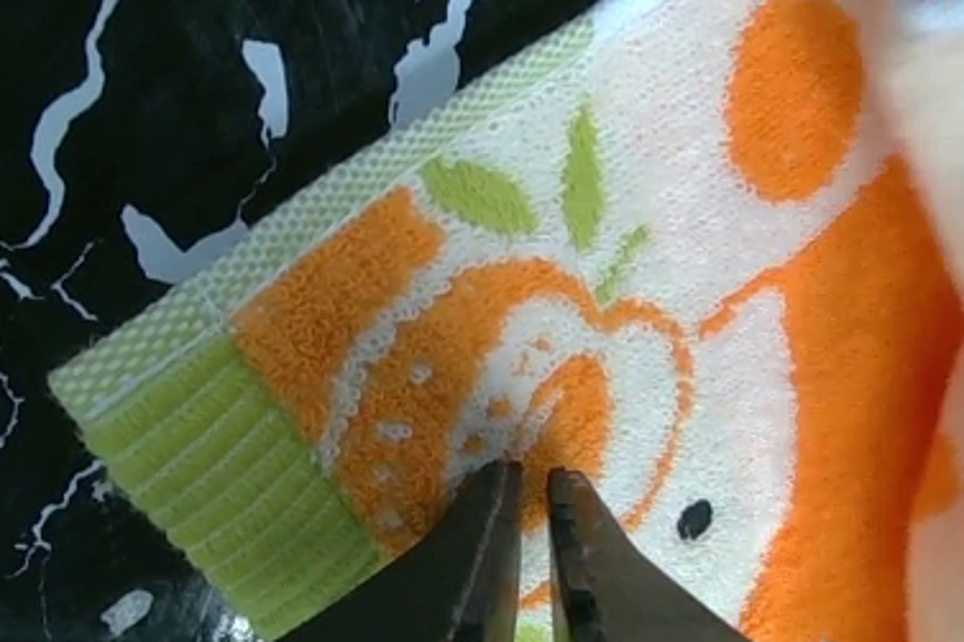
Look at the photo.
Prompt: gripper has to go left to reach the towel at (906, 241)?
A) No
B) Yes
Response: A

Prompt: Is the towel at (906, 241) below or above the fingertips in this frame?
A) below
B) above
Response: B

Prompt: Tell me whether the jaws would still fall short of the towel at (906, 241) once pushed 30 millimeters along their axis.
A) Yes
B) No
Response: A

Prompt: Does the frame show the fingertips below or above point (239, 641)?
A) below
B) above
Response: B

